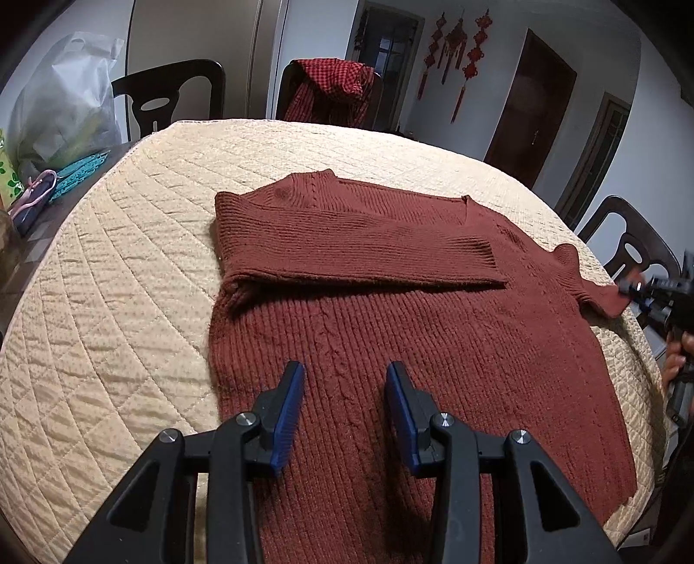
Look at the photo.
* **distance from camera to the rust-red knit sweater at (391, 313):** 16cm.
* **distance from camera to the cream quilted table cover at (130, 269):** 15cm.
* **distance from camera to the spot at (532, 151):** 193cm.
